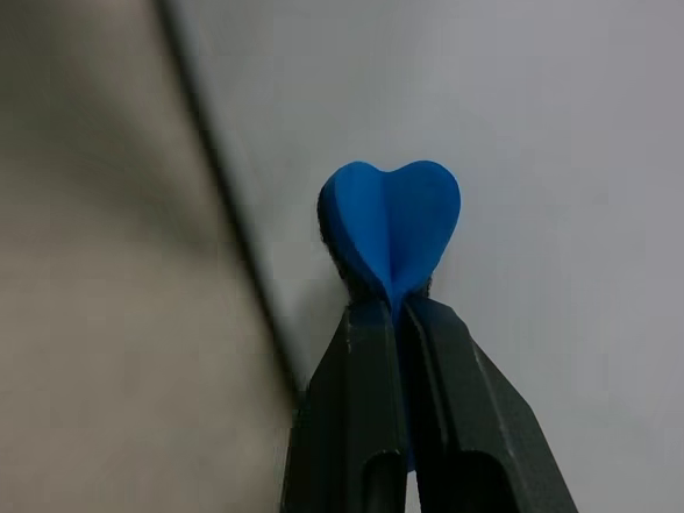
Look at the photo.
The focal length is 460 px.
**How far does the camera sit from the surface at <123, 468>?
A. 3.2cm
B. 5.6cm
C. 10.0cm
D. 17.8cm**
C

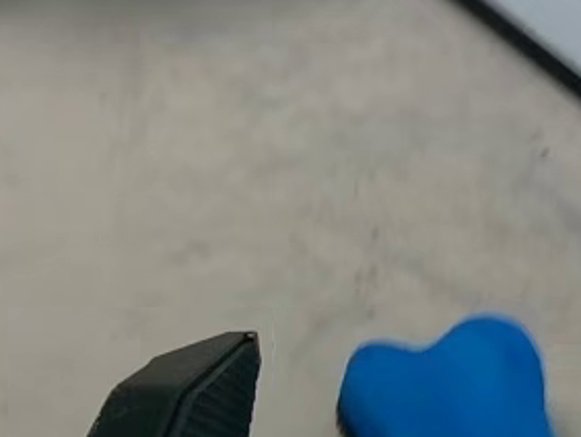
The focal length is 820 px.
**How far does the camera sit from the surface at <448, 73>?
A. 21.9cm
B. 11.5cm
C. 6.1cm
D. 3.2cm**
A

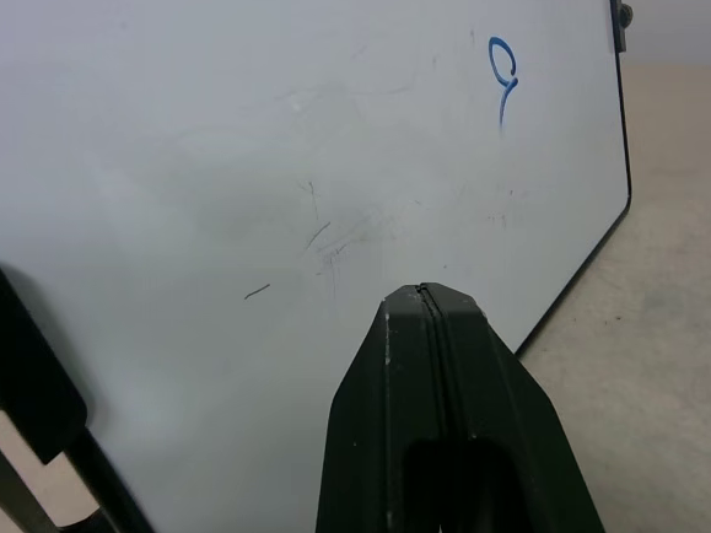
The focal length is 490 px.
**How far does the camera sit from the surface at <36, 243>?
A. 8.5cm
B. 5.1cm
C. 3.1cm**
A

